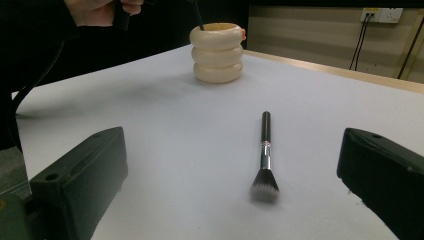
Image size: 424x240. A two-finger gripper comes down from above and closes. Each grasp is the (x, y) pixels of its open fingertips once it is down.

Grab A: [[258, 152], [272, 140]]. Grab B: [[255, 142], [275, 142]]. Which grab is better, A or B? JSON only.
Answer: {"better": "B", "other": "slips"}

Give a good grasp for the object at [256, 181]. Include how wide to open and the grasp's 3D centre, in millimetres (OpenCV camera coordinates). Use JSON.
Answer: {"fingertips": [[251, 148], [279, 149]], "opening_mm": 32, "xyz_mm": [63, 35, 254]}

